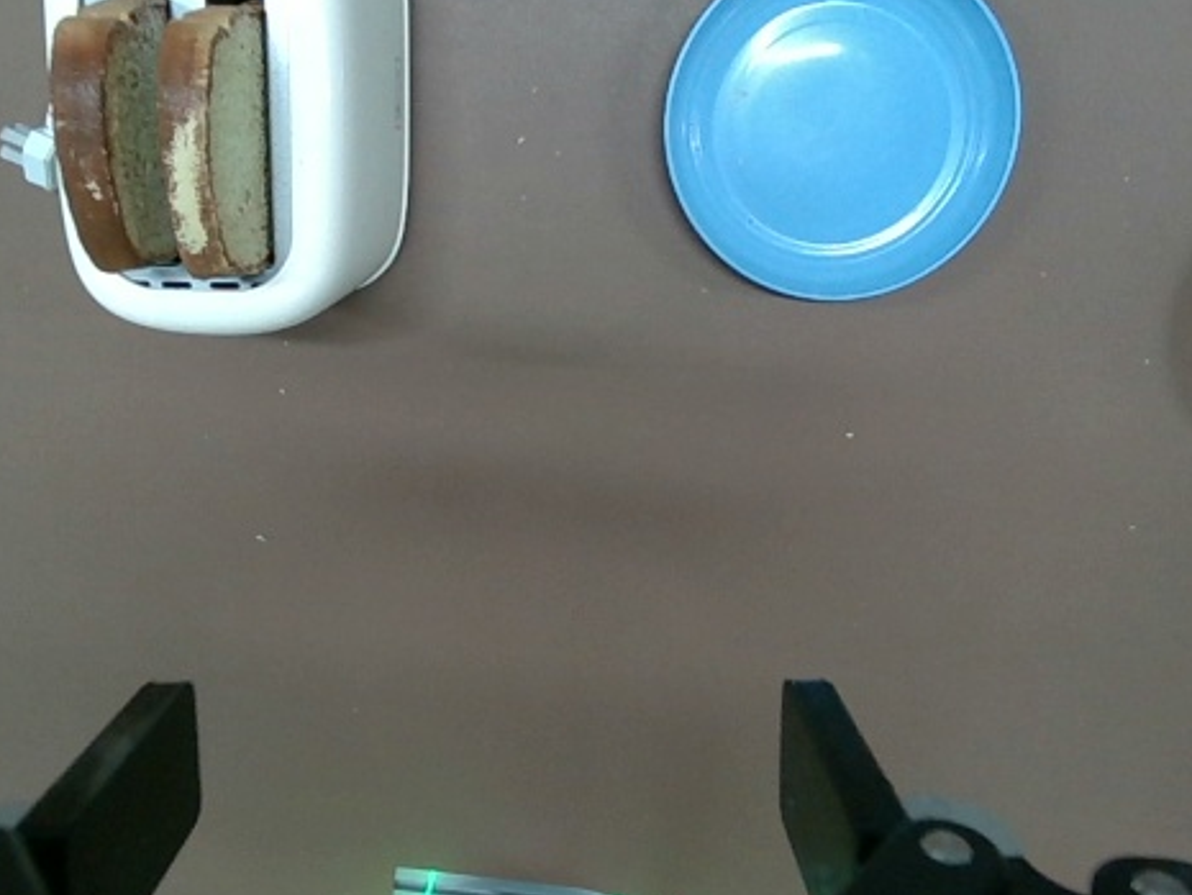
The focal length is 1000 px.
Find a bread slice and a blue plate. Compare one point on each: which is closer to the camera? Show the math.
Bread slice: pixel (214, 57), depth: about 36.7 cm
Blue plate: pixel (844, 83), depth: about 56.4 cm
Depths: 36.7 < 56.4
Answer: bread slice
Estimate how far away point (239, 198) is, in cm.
40.3
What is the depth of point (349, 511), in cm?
63.6
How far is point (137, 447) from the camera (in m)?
0.63
